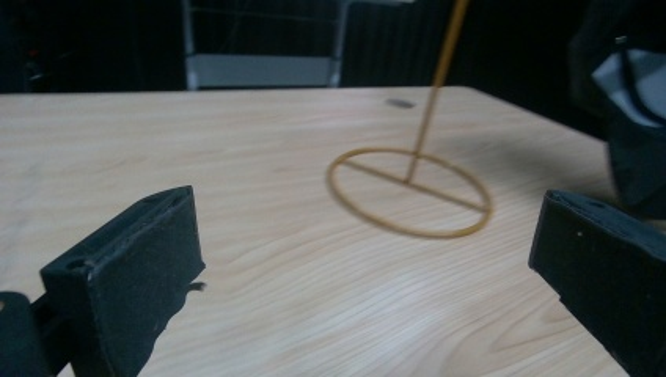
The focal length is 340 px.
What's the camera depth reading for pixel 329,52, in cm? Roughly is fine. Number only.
190
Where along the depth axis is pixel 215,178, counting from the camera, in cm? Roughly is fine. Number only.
31
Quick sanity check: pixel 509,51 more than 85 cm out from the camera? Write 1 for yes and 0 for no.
1
